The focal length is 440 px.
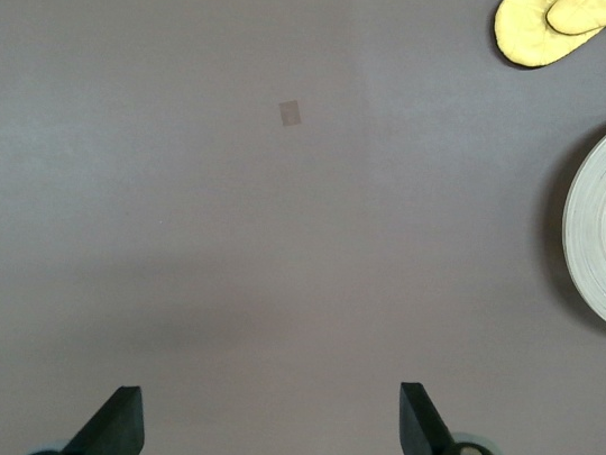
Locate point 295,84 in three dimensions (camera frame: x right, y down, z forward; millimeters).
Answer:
(-9, -180, 551)

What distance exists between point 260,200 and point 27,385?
16.68 inches

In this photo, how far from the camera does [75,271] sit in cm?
58.5

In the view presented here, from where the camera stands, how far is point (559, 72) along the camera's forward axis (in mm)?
540

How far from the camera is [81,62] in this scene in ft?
1.82

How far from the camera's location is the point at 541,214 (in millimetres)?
561

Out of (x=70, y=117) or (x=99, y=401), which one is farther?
(x=99, y=401)

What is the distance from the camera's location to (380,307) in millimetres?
578

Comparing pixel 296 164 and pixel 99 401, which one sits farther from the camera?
pixel 99 401

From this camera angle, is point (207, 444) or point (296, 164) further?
point (207, 444)

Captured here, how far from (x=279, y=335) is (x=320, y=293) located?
0.260 feet

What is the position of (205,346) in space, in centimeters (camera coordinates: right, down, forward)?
(-13.2, 16.2, 59.0)

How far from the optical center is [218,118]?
55.8cm

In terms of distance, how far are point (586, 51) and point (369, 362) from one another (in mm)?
481

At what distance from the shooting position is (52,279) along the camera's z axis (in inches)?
23.12

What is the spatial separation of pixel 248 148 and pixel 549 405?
0.53m

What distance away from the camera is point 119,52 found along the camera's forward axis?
552 mm

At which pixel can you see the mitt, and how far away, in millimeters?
[566, 3], 507 millimeters
